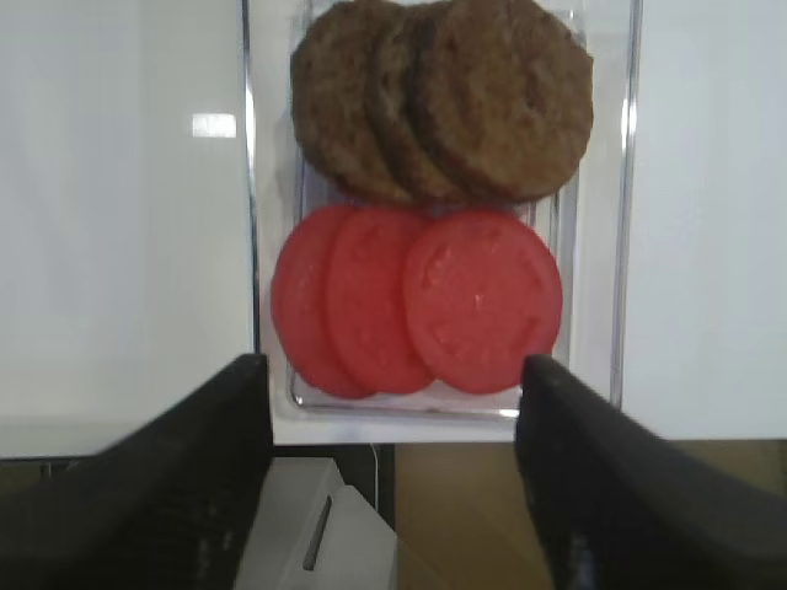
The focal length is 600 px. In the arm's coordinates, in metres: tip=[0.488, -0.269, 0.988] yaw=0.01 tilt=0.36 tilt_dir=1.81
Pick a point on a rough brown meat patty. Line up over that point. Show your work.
Rough brown meat patty: at (501, 91)
Where the gripper would land: (417, 329)
Offset right in the picture ≈ 0.031 m
Offset up in the picture ≈ 0.094 m
Picture right, in the arm's axes = (cos(yaw), sin(yaw)) = (cos(0.01), sin(0.01)) = (1.000, 0.010)
Picture up, in the arm's axes = (-sin(yaw), cos(yaw)) = (-0.010, 1.000)
Move = offset right × picture right + offset up × picture up = 0.031 × (1.000, 0.010) + 0.094 × (-0.010, 1.000) = (0.030, 0.094) m
New position = tip + move = (0.488, -0.269) + (0.030, 0.094) = (0.518, -0.175) m
Length of the move = √(0.030² + 0.094²) = 0.099 m
Lined up before the move (within 0.02 m)? 0.099 ≥ 0.02, so no
